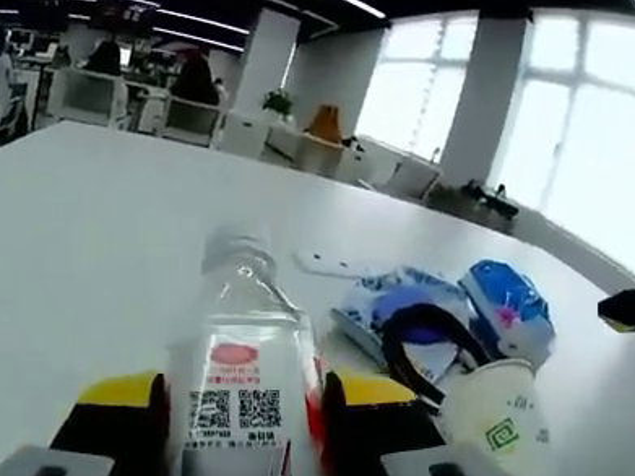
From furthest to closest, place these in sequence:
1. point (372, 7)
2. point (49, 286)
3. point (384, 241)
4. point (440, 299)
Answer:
point (372, 7) → point (384, 241) → point (440, 299) → point (49, 286)

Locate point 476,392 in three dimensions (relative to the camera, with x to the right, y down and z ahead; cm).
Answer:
(9.0, 8.3, 16.2)

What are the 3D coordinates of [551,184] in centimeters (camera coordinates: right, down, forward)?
(191.1, -38.0, 230.0)

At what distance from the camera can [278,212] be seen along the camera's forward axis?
54.6 centimetres

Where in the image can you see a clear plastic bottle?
(241, 395)

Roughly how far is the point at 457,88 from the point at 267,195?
134.98 inches

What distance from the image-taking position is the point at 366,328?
0.266 m

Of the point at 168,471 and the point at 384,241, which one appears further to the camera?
the point at 384,241

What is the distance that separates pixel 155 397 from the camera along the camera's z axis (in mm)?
85

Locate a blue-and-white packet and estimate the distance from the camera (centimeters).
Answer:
(382,298), 33.8 centimeters

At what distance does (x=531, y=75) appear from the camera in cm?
245.2

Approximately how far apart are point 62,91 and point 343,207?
8.130 feet

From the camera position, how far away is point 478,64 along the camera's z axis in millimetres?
2939

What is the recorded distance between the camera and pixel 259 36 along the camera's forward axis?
16.181 ft

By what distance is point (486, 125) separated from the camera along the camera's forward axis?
287.0cm

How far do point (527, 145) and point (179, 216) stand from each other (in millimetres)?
3023

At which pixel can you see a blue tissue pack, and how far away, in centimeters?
(509, 307), 32.8 centimeters

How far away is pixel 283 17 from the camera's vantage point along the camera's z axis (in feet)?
16.199

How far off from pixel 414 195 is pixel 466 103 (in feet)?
4.299

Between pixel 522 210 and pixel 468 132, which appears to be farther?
pixel 468 132

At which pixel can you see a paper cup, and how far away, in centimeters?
[492, 413], 14.6 centimeters
